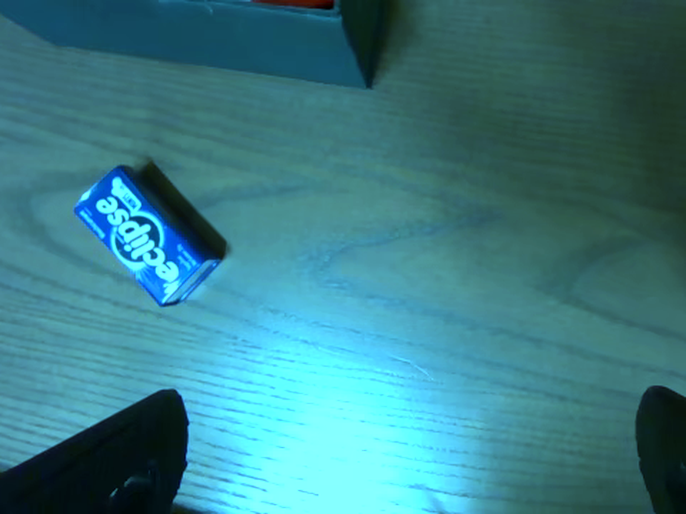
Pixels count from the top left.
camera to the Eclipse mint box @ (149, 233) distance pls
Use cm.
25.2cm

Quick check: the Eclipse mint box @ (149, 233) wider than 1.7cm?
yes

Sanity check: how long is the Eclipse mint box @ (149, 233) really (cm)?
7.8cm

